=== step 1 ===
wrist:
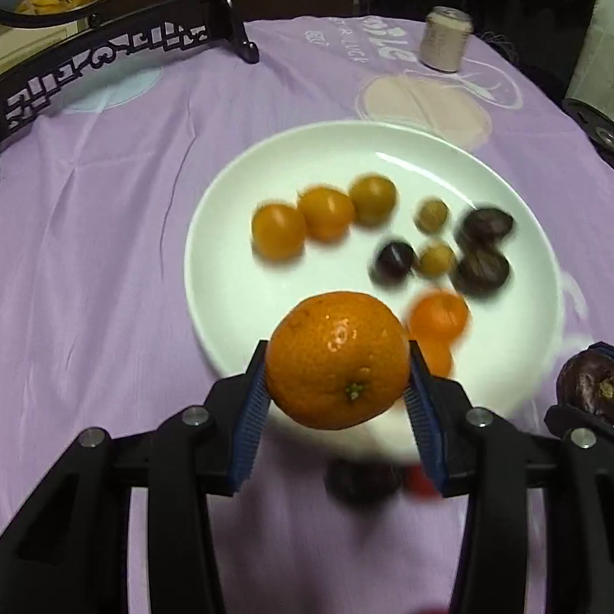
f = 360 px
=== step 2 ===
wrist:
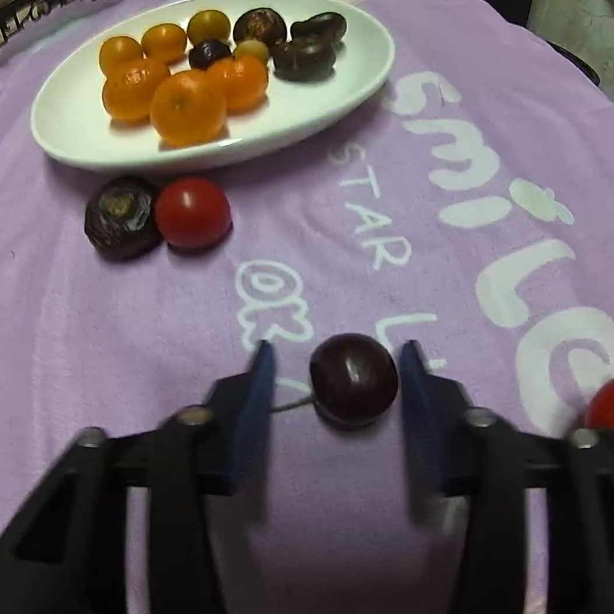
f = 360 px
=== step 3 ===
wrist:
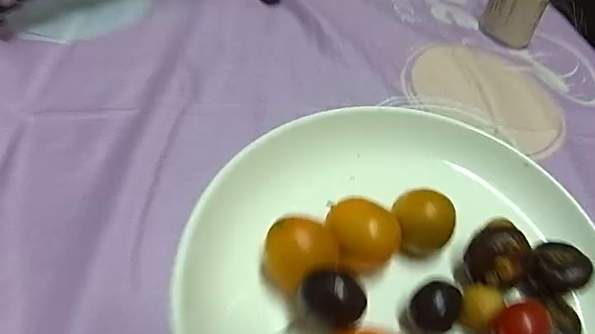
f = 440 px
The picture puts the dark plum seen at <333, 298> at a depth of 0.178 m.
